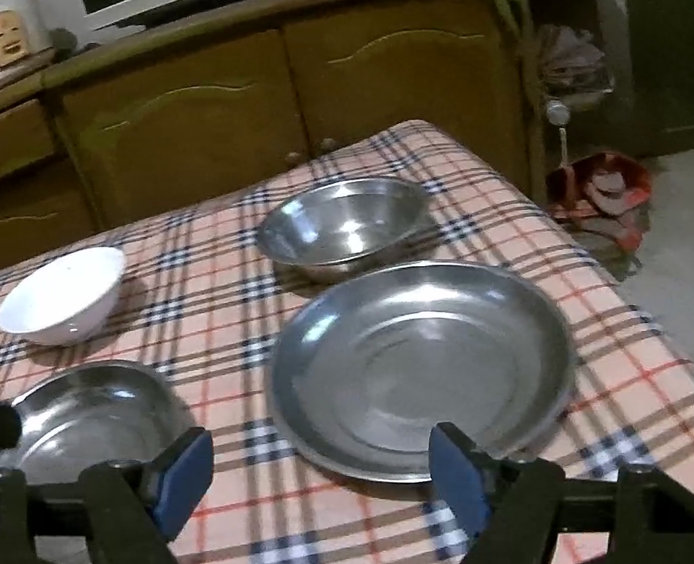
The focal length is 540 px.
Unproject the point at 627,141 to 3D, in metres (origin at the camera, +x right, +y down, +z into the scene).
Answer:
(0.866, -0.438, 1.461)

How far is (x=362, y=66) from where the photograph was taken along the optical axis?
2.588 feet

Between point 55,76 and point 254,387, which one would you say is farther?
point 55,76

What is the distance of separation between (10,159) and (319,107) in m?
0.52

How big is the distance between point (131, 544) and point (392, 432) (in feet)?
0.94

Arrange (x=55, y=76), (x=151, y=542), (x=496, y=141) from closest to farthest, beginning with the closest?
1. (x=151, y=542)
2. (x=55, y=76)
3. (x=496, y=141)

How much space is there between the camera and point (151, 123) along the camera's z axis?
2.581 ft

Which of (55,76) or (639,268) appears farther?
(639,268)

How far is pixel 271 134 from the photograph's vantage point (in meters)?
0.82

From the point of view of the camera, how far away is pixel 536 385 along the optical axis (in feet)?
1.07

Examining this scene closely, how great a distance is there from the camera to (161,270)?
0.58m

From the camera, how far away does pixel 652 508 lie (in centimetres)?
7.0

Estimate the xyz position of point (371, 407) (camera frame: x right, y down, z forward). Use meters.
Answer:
(0.017, 0.085, 0.357)

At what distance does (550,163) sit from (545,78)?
0.21m

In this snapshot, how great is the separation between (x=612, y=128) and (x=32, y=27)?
1.52 metres

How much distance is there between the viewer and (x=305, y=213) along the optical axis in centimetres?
54.8

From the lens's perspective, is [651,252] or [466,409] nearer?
[466,409]

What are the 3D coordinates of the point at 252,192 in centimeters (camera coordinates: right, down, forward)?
(-12.2, -11.7, 69.1)

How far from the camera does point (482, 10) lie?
761mm

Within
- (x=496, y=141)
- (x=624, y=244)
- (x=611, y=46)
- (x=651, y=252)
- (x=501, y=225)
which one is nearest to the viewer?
(x=501, y=225)

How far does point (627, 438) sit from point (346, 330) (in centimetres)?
22.5

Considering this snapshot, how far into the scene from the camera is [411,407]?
0.35m

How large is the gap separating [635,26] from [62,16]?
5.151 feet
